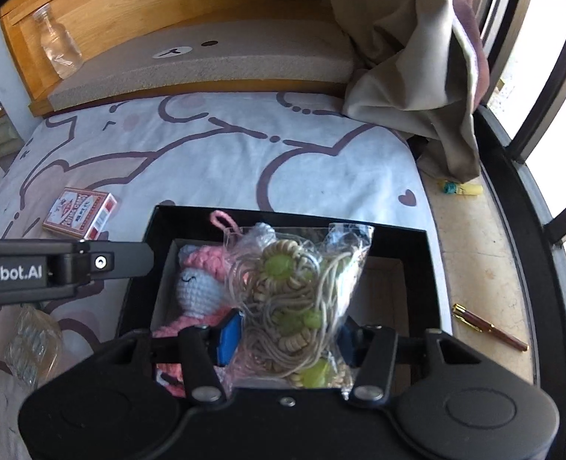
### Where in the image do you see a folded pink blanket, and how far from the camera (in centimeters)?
folded pink blanket not found

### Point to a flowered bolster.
no flowered bolster in view

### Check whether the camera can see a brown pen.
yes

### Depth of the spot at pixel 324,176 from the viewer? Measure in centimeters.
29.1cm

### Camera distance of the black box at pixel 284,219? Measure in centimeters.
19.0cm

